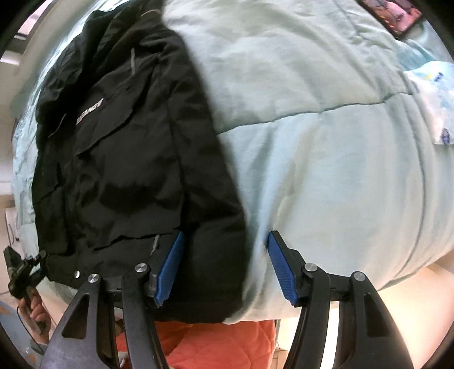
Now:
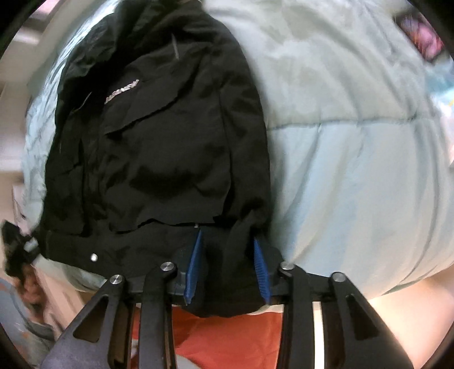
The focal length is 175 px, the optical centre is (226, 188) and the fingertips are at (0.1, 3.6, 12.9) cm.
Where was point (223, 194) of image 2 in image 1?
[178, 203]
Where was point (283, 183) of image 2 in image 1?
[239, 185]
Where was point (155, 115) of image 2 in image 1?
[116, 132]
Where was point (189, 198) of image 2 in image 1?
[149, 210]
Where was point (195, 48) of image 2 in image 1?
[147, 61]
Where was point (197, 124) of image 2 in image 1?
[150, 137]
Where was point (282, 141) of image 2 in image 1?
[231, 143]
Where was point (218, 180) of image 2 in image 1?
[172, 190]
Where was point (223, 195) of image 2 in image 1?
[178, 204]
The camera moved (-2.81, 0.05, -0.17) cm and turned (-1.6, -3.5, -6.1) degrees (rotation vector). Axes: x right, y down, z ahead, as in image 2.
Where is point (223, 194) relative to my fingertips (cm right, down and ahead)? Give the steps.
Match in image 1: (178, 203)
Lens distortion: small
Corrected for the turn = (178, 203) rotated by (1.6, 3.5, 6.1) degrees = (188, 193)
Disparity in x = 188 - 223 = -35 px
Pixels from centre = 188 - 226 = -38 px
Depth = (focal length · move right - pixels from centre · move ahead) / disparity = (175 · (-2.81) - (-38) · (-0.17)) / (-35) = (-491.75 - 6.46) / (-35) = -498.21 / (-35) = 14.2 cm
Right of the camera = (x - centre x) · depth / focal length = (223 - 226) · 14.2 / 175 = -0.2 cm
Down from the camera = (y - centre y) · depth / focal length = (194 - 188) · 14.2 / 175 = 0.5 cm
From the fingertips = (right, down, depth) - fingertips = (-0.2, 0.5, 14.2) - (0.1, 3.6, 12.9) = (-0.3, -3.1, 1.3) cm
Would the fingertips close on that exact spot? no
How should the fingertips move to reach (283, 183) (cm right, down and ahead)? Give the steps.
Match in image 1: (239, 185)
Lens distortion: small
Corrected for the turn = (239, 185) rotated by (1.6, 3.5, 6.1) degrees = (250, 182)
Disparity in x = 250 - 283 = -33 px
Pixels from centre = 250 - 226 = 24 px
Depth = (focal length · move right - pixels from centre · move ahead) / disparity = (175 · (-2.81) - 24 · (-0.17)) / (-33) = (-491.75 - (-4.08)) / (-33) = -487.67 / (-33) = 14.8 cm
Right of the camera = (x - centre x) · depth / focal length = (283 - 226) · 14.8 / 175 = 4.8 cm
Down from the camera = (y - centre y) · depth / focal length = (183 - 188) · 14.8 / 175 = -0.4 cm
From the fingertips = (right, down, depth) - fingertips = (4.8, -0.4, 14.8) - (0.1, 3.6, 12.9) = (4.7, -4.0, 1.9) cm
Would the fingertips close on that exact spot? no
